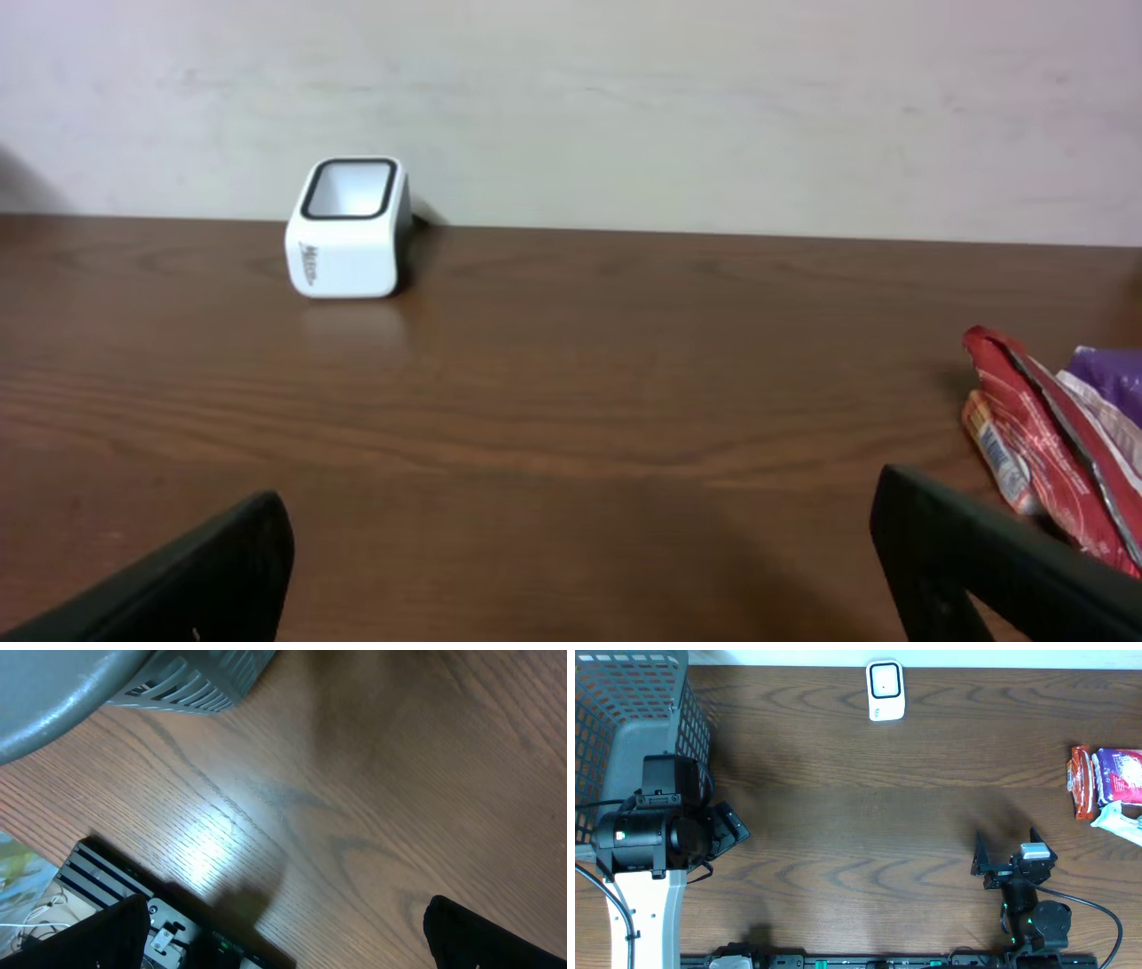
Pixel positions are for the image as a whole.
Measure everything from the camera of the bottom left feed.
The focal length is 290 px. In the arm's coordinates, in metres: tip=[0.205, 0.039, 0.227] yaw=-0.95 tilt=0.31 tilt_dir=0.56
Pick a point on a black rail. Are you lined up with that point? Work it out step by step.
Black rail: pixel (116, 882)
Going straight down, the gripper lands at: (280, 809)
Offset right in the picture ≈ -0.192 m
Offset up in the picture ≈ -0.086 m
Picture right, in the arm's axes = (cos(yaw), sin(yaw)) = (cos(-0.95), sin(-0.95)) = (0.582, -0.813)
Picture up, in the arm's axes = (-sin(yaw), cos(yaw)) = (0.813, 0.582)
Move = offset right × picture right + offset up × picture up = -0.192 × (0.582, -0.813) + (-0.086) × (0.813, 0.582) = (-0.182, 0.106) m
Goal = tip + move = (0.205, 0.039) + (-0.182, 0.106) = (0.023, 0.145) m
Length of the move = √((-0.182)² + 0.106²) = 0.211 m
Lined up (within 0.02 m)? 0.211 ≥ 0.02, so no
